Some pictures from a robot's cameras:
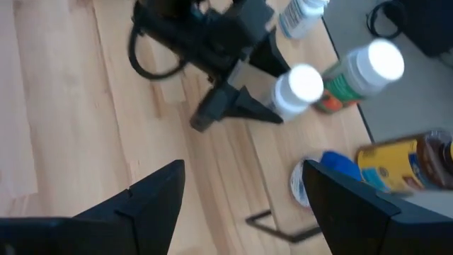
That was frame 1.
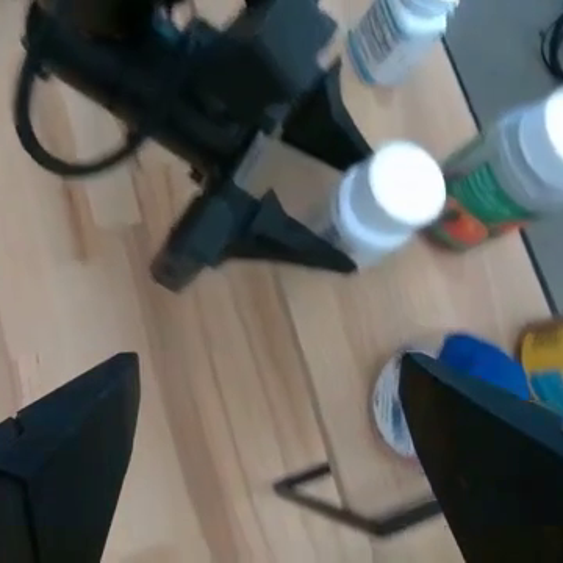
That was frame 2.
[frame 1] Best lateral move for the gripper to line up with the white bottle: right.
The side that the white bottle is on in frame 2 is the right.
